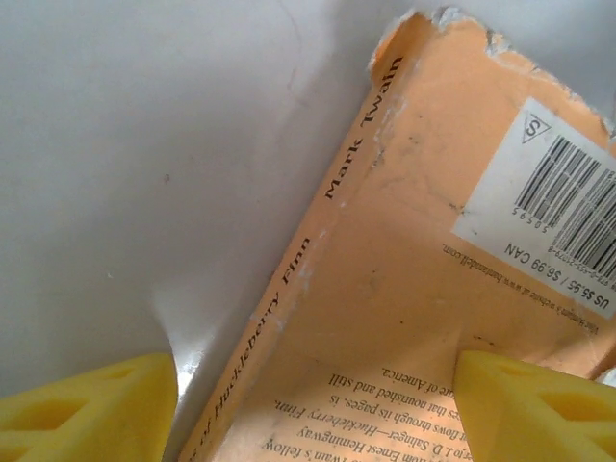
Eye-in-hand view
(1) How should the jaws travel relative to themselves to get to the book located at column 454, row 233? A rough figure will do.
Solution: 3cm right, 4cm up, 0cm forward
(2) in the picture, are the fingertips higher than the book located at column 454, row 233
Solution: no
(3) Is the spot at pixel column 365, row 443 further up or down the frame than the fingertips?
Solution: down
